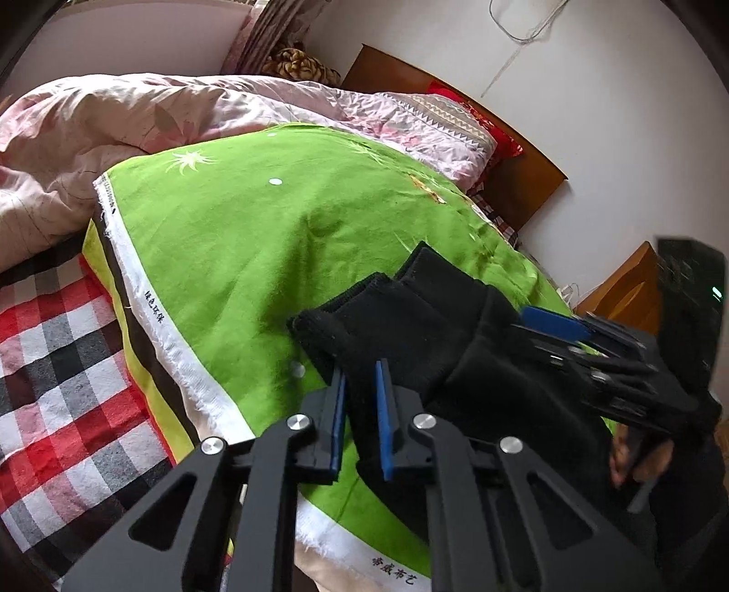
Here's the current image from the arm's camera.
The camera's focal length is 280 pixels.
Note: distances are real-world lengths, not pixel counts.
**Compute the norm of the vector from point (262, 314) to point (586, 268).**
approx. 1.762 m

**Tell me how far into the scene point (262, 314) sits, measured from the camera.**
approx. 0.140 m

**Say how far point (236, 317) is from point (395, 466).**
approx. 0.109 m

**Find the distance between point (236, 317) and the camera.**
approx. 0.136 m

